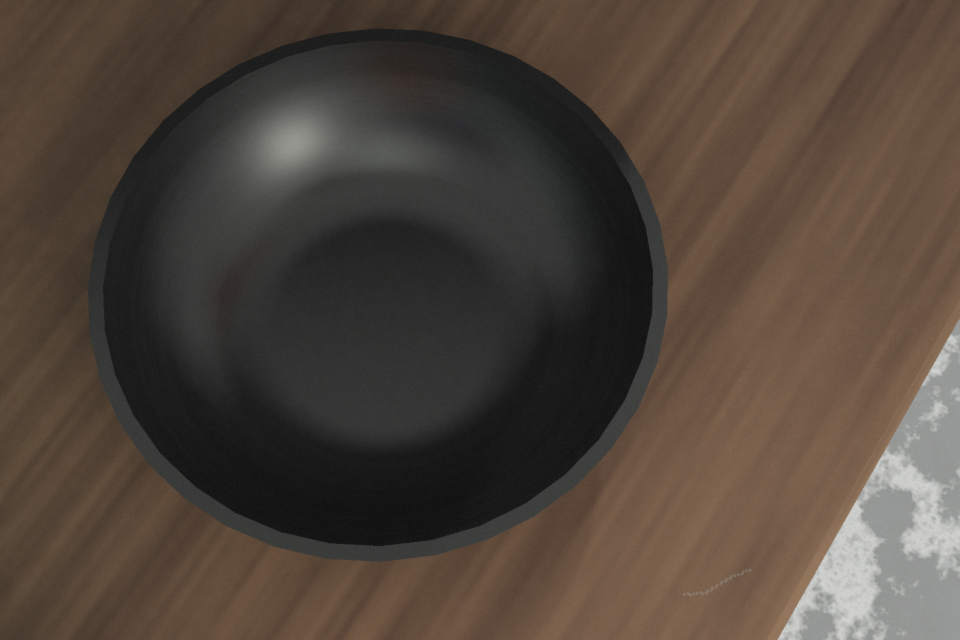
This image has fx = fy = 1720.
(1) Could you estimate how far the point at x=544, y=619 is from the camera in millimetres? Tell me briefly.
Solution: 346 millimetres from the camera.
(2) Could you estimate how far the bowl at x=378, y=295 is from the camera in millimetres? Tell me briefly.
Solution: 369 millimetres from the camera.
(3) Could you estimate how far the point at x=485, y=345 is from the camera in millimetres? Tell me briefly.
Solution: 365 millimetres from the camera.
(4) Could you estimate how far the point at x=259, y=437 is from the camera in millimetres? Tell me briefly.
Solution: 354 millimetres from the camera.
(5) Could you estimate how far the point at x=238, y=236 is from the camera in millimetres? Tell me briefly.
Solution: 371 millimetres from the camera.
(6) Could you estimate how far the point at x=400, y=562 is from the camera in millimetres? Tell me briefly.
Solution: 351 millimetres from the camera.
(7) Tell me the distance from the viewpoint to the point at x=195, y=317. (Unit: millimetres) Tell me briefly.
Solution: Maybe 362 millimetres.
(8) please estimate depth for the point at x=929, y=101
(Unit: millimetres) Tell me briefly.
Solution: 391 millimetres, roughly.
